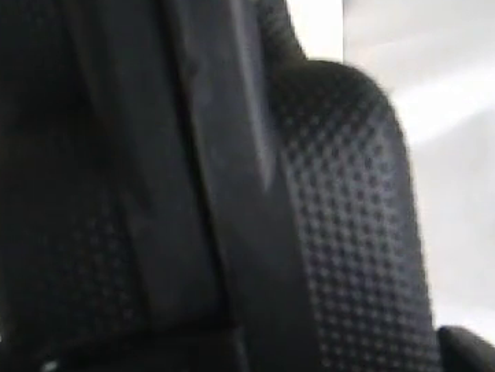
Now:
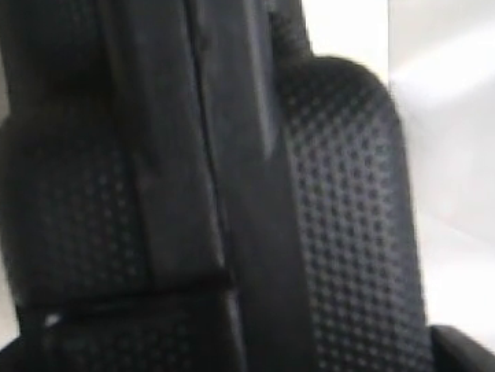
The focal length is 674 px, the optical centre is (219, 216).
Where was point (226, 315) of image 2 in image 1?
moved
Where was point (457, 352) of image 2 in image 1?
on the gripper
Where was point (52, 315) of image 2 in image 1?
moved
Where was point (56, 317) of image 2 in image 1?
moved
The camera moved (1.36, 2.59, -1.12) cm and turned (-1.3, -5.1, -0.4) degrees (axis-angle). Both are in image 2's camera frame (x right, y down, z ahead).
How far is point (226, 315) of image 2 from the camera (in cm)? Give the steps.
In image 1: it moved, so can't triangulate
Depth ≈ 9.0 cm
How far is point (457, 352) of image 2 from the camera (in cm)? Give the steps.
In image 1: it moves with the camera, so can't triangulate
Depth ≈ 10.4 cm
